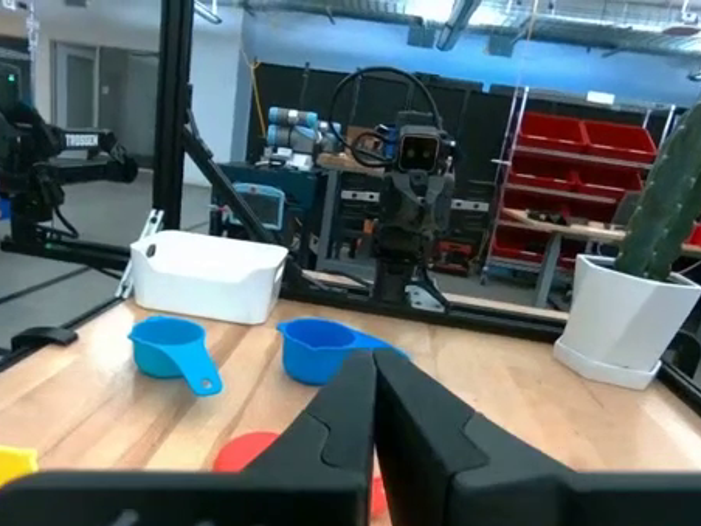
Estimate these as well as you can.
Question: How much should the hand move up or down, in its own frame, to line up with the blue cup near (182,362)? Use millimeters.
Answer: Down by 168 mm.

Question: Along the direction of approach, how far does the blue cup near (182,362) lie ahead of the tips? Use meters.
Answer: ~0.297 m.

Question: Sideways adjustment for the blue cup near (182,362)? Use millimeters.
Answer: Left by 135 mm.

